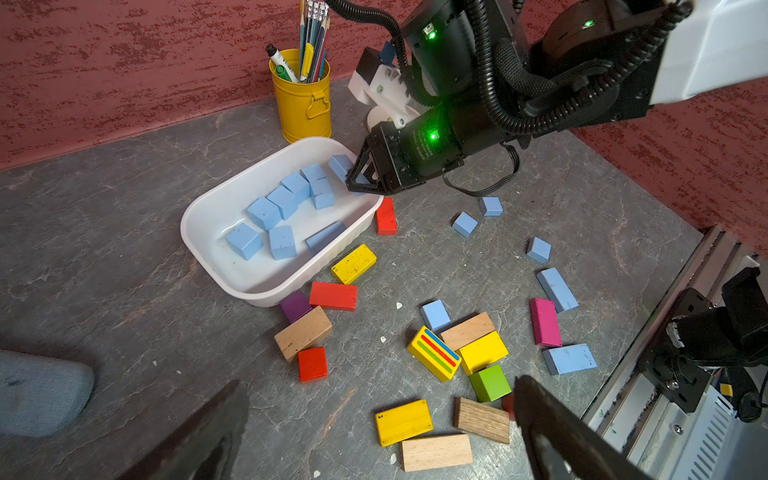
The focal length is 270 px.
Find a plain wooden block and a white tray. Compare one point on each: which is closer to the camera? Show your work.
Plain wooden block: at (436, 452), depth ≈ 28.4 cm
White tray: at (260, 281), depth ≈ 36.0 cm
Compare the depths: 28.4 < 36.0
Closer: plain wooden block
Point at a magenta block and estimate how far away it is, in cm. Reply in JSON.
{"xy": [542, 307], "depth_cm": 38.3}
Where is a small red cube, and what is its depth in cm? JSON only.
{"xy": [313, 365], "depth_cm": 29.5}
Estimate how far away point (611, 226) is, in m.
0.505
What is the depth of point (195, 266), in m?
0.361
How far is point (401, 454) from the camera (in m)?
0.288
